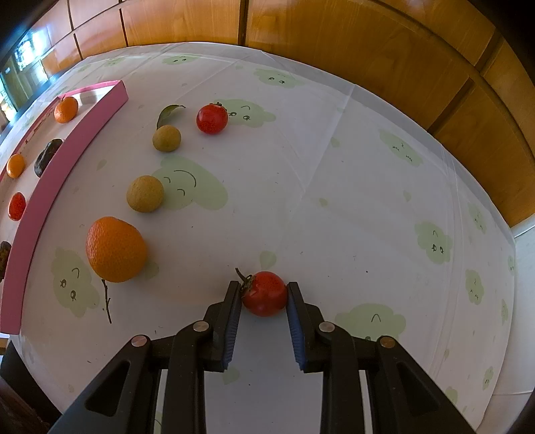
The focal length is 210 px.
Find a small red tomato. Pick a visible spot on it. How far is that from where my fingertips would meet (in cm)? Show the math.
Where the fingertips would meet: at (264, 289), depth ≈ 12.9 cm
Small red tomato: at (265, 294), depth ≈ 10.9 cm
Ahead = object depth − fingertip depth = 10.9 − 12.9 = -2.0 cm
Right of the fingertips ≈ 0.0 cm
Down from the fingertips ≈ -0.3 cm
Distance = √(ahead² + right² + down²) = √((-2.0)² + 0.0² + (-0.3)²) = 2.0 cm
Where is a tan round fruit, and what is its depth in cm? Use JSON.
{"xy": [144, 194], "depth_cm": 12.1}
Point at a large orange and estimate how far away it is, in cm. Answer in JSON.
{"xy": [115, 249], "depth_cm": 9.1}
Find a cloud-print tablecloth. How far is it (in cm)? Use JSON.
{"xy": [334, 200], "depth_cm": 15.5}
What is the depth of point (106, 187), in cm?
13.5
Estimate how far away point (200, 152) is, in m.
0.16
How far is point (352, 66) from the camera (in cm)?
23.0
